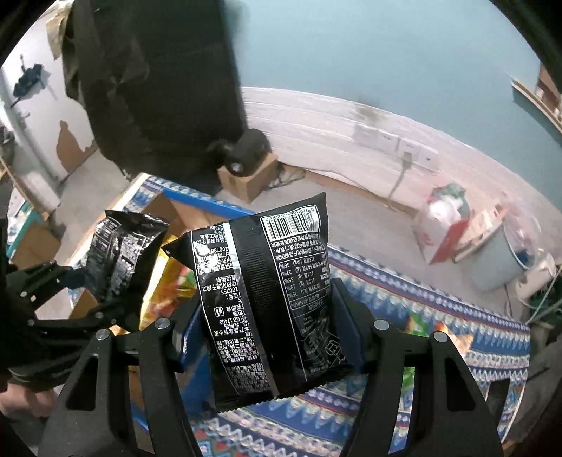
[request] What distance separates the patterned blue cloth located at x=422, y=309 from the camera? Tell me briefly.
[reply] Close to 10.7 inches.
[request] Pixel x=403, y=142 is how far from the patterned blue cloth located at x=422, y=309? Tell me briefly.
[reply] Roughly 23.9 inches.
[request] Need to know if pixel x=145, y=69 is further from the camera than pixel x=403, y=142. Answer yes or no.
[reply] No
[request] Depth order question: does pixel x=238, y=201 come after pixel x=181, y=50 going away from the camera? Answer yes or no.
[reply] Yes
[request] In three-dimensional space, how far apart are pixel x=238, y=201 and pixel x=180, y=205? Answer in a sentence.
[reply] My estimate is 23.9 inches.
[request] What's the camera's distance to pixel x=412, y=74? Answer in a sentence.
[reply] Pixel x=412, y=74 sits about 17.0 inches away.
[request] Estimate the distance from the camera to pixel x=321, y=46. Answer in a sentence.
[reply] The camera is 20.3 inches from pixel x=321, y=46.
